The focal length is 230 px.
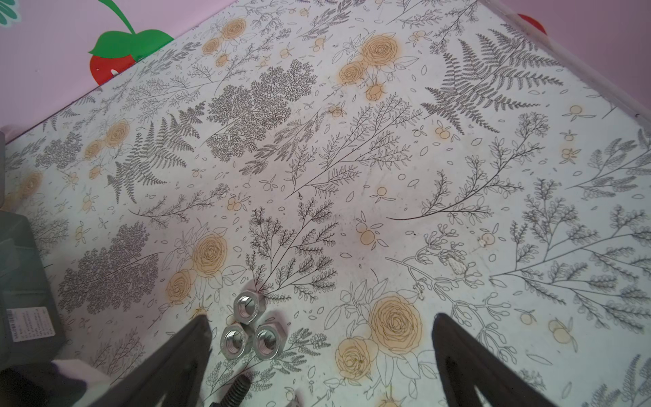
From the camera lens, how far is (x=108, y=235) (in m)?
0.270

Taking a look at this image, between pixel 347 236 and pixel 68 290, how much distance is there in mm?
321

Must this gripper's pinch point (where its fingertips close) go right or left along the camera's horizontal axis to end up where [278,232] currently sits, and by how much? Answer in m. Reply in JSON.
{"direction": "left", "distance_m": 0.043}

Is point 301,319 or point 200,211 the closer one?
point 301,319

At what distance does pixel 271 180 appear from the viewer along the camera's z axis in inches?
9.62

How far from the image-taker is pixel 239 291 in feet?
0.705

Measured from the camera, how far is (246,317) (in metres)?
0.194

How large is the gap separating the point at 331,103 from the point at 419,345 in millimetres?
230

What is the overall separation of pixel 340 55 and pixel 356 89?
0.054 m

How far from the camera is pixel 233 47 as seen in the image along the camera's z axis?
0.326m

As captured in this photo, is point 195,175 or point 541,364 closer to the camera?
point 541,364

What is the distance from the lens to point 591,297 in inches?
6.23

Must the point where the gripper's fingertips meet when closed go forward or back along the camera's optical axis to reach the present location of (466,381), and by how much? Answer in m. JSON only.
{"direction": "back", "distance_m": 0.017}

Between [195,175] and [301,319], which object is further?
[195,175]

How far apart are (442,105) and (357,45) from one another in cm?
12.5

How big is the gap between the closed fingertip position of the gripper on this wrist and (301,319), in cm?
11.1

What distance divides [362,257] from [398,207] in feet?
0.175

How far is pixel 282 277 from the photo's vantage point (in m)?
0.210

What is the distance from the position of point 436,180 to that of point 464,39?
0.158m

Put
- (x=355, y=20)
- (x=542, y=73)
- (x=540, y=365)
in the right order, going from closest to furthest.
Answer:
(x=540, y=365) < (x=542, y=73) < (x=355, y=20)

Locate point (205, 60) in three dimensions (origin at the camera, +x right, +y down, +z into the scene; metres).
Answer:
(-0.167, -0.188, 0.331)

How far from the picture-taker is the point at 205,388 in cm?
19.5

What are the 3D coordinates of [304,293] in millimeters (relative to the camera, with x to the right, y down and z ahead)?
(-15, 77, 201)

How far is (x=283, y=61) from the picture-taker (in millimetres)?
295

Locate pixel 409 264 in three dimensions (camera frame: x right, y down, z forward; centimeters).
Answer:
(7.3, 5.1, 19.0)

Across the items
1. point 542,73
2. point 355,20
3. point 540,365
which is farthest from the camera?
point 355,20

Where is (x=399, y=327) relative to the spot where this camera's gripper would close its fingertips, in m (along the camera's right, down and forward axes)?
(0.061, 0.042, 0.082)
